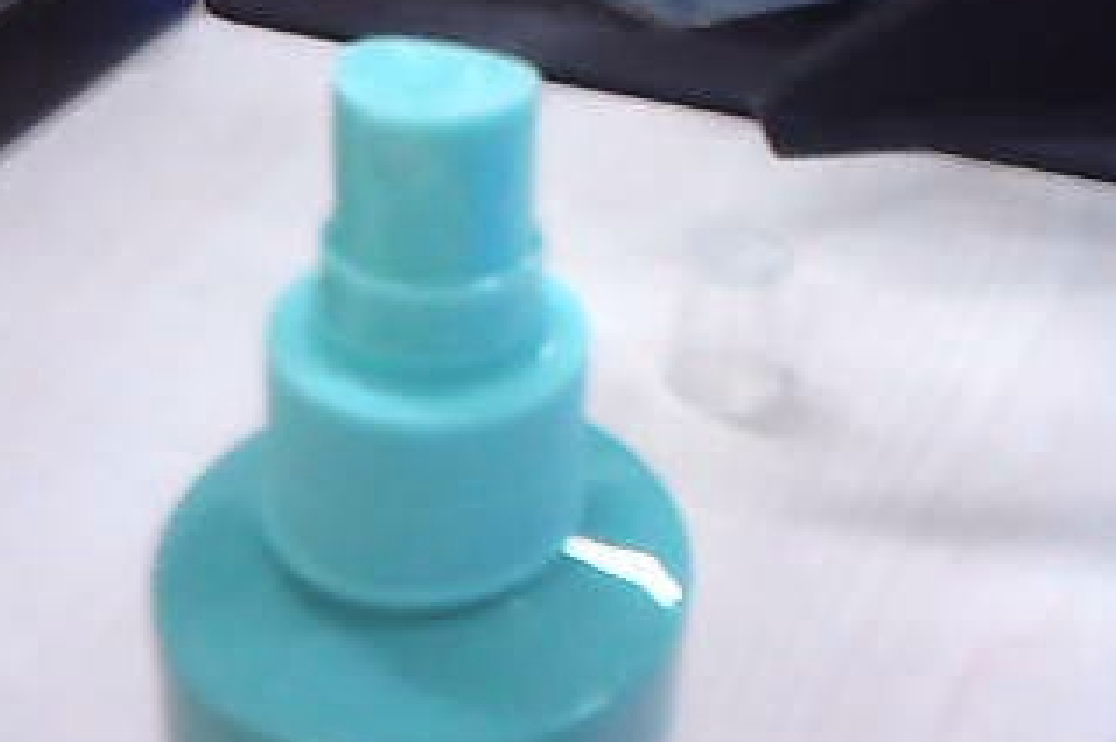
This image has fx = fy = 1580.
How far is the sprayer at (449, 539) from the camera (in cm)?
13.8
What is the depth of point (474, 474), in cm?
12.1
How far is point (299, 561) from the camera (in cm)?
12.8
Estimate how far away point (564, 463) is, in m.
0.13
